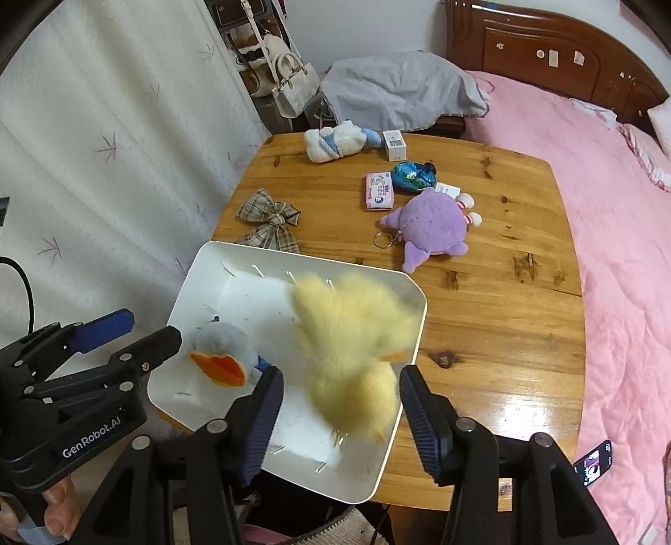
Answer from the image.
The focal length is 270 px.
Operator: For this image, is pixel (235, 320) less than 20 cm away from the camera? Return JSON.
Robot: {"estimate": false}
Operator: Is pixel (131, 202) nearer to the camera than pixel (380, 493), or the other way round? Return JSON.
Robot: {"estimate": "pixel (380, 493)"}
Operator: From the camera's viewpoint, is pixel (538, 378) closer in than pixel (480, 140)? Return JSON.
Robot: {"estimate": true}
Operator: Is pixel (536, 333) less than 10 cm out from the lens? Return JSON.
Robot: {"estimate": false}
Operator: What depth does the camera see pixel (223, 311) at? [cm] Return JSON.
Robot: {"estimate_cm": 39.6}
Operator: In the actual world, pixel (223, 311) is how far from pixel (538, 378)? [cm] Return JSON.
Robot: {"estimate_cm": 46.0}
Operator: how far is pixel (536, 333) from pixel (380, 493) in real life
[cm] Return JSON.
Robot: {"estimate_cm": 28.6}
